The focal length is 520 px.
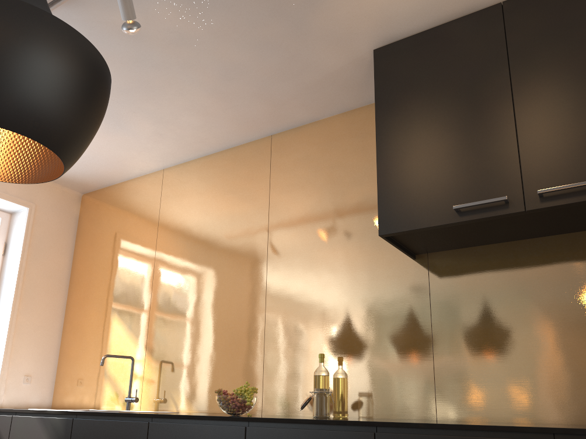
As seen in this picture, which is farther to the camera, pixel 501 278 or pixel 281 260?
pixel 281 260

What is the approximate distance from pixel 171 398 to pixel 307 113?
214 centimetres

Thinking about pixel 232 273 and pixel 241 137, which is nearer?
pixel 232 273

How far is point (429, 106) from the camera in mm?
2537

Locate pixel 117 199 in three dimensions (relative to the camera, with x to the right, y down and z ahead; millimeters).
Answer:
(-1522, -174, 4488)

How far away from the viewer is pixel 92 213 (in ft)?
15.2

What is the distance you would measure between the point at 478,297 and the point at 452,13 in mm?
1400

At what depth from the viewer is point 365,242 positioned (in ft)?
9.96

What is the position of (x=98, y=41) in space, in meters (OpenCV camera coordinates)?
(-1.03, -0.95, 2.82)

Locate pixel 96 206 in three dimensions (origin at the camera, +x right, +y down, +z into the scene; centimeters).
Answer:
(-175, -12, 462)

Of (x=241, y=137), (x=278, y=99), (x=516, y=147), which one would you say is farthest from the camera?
(x=241, y=137)

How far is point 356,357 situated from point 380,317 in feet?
0.87

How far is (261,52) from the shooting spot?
2.88 meters

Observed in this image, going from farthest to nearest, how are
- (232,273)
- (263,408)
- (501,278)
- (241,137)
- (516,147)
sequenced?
(241,137), (232,273), (263,408), (501,278), (516,147)

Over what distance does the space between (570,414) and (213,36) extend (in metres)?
2.50

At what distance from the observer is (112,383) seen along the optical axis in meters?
3.83

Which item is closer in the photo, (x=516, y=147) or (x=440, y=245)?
(x=516, y=147)

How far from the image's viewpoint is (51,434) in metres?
2.97

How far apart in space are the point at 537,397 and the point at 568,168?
3.40 feet

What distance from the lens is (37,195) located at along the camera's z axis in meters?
4.42

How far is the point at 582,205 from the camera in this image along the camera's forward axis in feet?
7.01

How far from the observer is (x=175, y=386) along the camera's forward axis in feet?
11.4

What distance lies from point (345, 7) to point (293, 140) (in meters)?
1.15
